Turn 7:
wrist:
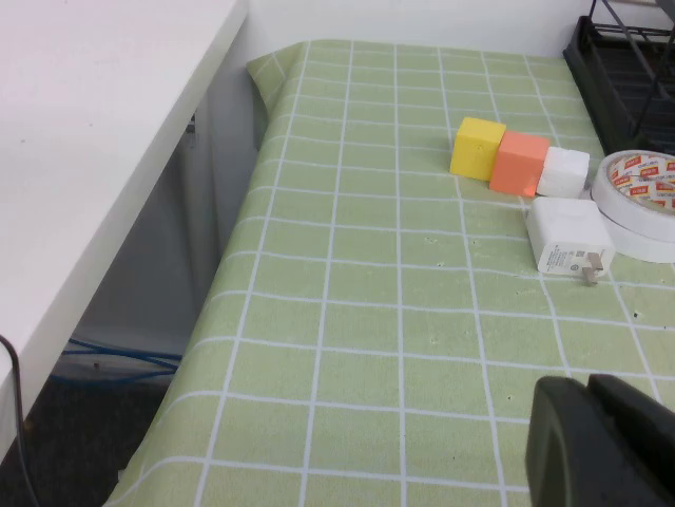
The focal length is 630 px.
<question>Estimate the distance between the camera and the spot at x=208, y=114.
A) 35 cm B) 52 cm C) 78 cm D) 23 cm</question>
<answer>C)</answer>
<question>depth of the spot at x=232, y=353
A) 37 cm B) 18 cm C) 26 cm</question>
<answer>A)</answer>
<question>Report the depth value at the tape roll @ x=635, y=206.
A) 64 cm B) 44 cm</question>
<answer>B)</answer>
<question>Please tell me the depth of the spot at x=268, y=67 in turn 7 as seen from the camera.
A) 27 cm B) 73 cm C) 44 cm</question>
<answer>B)</answer>
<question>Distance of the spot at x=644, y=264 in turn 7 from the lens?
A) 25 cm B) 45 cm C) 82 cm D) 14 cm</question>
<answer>B)</answer>
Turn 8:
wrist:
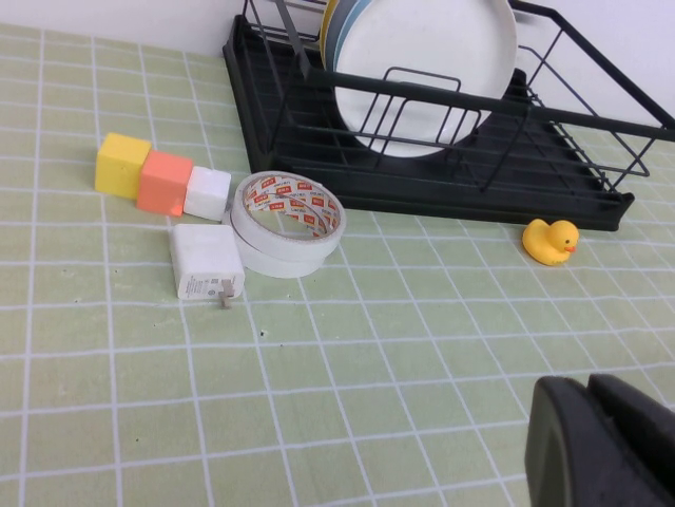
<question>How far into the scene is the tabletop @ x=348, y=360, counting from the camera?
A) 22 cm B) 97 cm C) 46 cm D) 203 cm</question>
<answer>C)</answer>
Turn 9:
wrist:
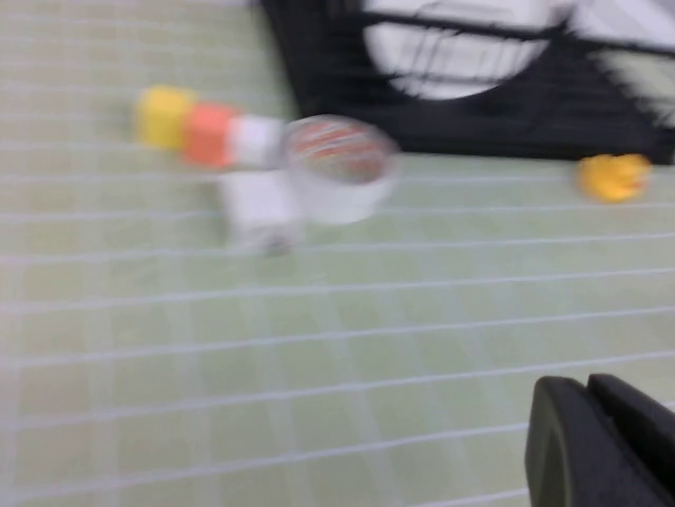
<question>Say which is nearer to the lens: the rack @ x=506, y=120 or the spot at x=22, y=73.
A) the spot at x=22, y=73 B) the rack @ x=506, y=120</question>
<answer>A)</answer>
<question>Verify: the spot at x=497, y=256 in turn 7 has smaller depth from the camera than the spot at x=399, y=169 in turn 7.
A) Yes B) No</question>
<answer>A)</answer>
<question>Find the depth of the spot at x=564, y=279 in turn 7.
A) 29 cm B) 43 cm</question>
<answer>B)</answer>
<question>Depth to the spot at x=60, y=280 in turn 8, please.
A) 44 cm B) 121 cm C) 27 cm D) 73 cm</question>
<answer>A)</answer>
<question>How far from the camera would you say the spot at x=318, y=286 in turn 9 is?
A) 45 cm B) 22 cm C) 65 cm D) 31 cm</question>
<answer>A)</answer>
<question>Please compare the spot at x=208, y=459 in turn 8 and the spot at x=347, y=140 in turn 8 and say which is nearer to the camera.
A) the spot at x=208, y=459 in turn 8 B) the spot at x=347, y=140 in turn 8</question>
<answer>A)</answer>
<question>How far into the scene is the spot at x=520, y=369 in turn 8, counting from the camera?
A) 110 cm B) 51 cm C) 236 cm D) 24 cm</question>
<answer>B)</answer>
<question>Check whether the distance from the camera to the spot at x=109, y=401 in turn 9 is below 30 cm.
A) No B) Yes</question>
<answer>A)</answer>
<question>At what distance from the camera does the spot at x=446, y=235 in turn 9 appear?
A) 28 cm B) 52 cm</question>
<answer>B)</answer>
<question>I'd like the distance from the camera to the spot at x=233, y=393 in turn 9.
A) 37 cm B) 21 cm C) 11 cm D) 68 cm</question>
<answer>A)</answer>
